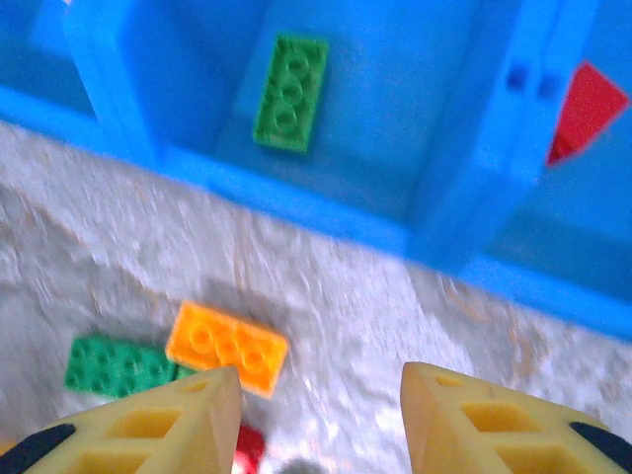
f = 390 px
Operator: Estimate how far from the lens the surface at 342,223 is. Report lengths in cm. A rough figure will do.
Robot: around 18 centimeters
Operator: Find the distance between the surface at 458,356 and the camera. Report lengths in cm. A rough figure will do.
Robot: around 23 centimeters
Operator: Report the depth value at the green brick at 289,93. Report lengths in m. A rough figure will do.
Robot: around 0.22 meters
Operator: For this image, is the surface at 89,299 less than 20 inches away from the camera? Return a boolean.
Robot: true
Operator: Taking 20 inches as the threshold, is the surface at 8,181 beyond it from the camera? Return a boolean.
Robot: false
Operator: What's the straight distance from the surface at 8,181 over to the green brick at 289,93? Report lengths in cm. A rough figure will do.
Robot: around 20 centimeters
